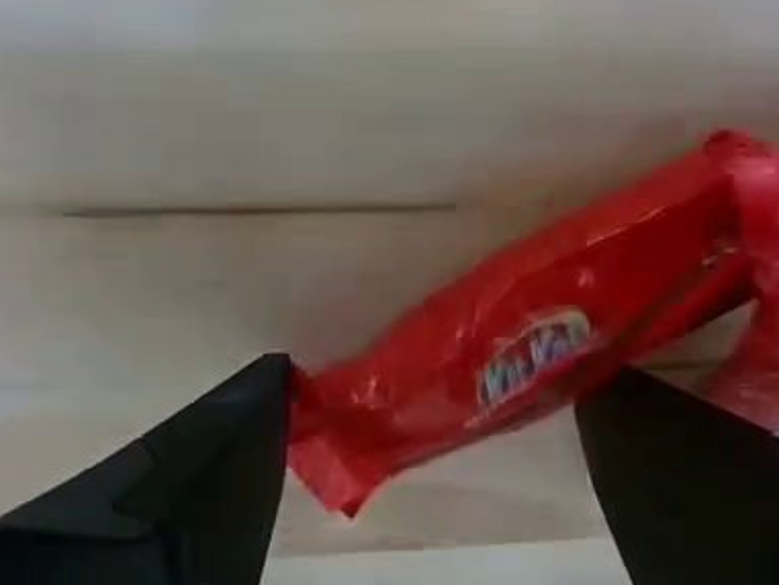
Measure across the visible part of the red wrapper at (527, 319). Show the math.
Real size ≈ 2.4 cm
Endpoints: (492, 257), (571, 395)
Size in pixels = √((571 − 492)² + (395 − 257)²) = 159 px
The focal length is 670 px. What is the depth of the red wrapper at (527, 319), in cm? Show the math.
Distance from the camera = focal length × real size ÷ size in pixels = 670 × 2.4 ÷ 159 = 10.1 cm
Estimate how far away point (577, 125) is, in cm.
10.1
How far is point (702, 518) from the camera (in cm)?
7.5
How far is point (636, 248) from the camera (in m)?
0.09
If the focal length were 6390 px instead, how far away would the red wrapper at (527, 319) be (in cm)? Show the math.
Distance from the camera = focal length × real size ÷ size in pixels = 6390 × 2.4 ÷ 159 = 96.5 cm
